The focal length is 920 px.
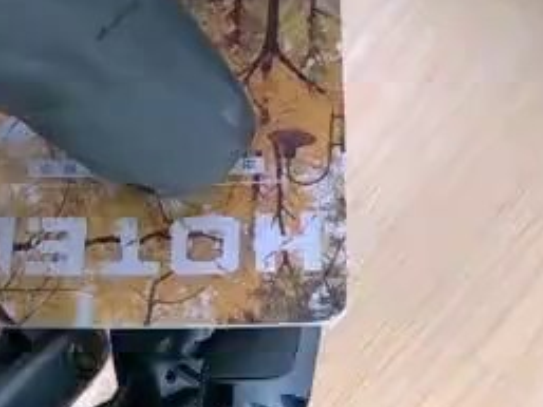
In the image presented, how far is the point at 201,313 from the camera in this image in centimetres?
11.6

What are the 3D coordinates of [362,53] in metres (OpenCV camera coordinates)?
(0.028, -0.047, 0.295)

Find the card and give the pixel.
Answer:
[288, 43]

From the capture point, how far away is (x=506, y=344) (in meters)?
0.346

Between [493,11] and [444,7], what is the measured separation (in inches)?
0.76

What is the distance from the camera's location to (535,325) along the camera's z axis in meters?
0.350

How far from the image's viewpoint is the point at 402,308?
32.2 cm

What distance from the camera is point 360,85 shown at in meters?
0.297

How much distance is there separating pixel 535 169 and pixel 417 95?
0.194 ft

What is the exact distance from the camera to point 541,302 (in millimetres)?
349

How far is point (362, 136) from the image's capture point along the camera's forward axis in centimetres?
30.1

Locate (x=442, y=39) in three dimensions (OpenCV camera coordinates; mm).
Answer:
(55, -53, 307)

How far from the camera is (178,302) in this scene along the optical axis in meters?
0.116
